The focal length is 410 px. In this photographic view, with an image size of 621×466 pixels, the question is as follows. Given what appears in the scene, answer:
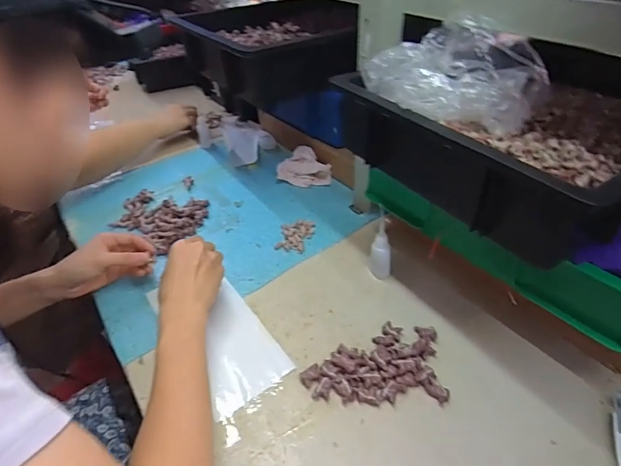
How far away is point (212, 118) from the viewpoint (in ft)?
3.22

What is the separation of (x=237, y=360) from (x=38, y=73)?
1.113 feet

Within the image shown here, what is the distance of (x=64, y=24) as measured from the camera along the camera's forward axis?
0.34 metres

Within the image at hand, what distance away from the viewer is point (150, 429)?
0.33 meters

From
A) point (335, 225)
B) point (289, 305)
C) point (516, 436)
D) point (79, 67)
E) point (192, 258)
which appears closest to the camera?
point (79, 67)

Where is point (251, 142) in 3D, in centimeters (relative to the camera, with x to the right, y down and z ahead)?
(-12.6, -19.5, 86.7)

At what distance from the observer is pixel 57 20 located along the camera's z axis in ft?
1.08

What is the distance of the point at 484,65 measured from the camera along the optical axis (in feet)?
1.37

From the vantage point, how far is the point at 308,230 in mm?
648

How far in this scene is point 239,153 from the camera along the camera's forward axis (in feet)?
2.73

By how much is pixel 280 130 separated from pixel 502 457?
675mm

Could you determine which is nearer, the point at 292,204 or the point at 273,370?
the point at 273,370

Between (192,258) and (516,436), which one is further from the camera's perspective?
(192,258)

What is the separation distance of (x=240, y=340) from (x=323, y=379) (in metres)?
0.11

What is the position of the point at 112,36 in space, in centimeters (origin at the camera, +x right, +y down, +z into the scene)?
(-19.9, -19.8, 40.1)

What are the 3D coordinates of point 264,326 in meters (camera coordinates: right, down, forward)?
(-0.057, 0.112, 0.518)

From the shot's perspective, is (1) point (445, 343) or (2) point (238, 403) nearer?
(2) point (238, 403)

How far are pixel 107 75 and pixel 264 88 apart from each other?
910 millimetres

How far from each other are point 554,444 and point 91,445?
1.299 feet

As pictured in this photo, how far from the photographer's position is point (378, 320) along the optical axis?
52.1 centimetres

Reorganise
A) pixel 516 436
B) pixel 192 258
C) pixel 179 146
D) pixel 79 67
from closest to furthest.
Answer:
pixel 79 67
pixel 516 436
pixel 192 258
pixel 179 146

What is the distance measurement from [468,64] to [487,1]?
65 millimetres

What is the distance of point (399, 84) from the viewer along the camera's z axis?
0.42 meters
